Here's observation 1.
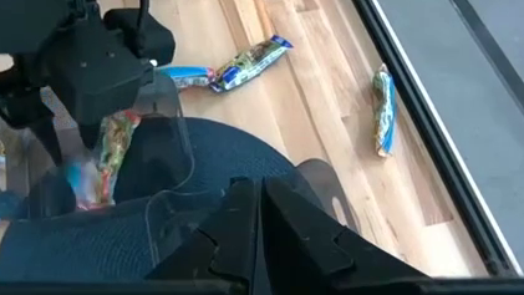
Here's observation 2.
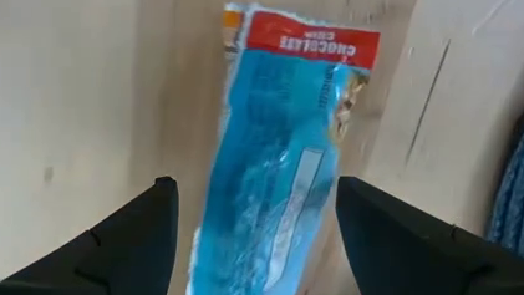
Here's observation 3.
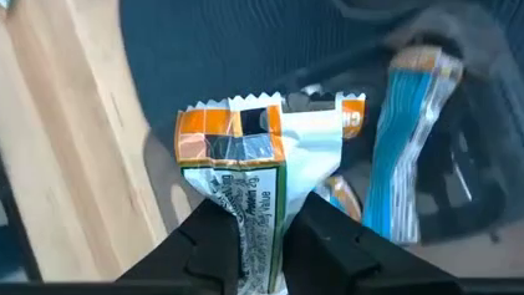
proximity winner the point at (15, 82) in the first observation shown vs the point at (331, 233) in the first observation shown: The point at (331, 233) in the first observation shown.
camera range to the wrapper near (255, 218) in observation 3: 8.5 cm.
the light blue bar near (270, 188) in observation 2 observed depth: 10.0 cm.
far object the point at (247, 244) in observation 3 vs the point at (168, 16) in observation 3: The point at (168, 16) in observation 3.
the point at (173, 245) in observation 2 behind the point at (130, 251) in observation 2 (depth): 3.1 cm.
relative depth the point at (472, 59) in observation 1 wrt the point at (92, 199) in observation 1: 135.0 cm.
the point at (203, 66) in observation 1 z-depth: 55.3 cm.
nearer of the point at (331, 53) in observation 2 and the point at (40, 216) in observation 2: The point at (331, 53) in observation 2.
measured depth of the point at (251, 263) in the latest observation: 9.3 cm.
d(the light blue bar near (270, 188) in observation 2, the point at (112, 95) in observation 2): 5.3 cm.
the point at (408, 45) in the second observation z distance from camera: 10.9 cm.
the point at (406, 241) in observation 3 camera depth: 25.7 cm.
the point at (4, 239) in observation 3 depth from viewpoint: 88.8 cm.
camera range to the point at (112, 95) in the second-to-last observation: 11.4 cm.
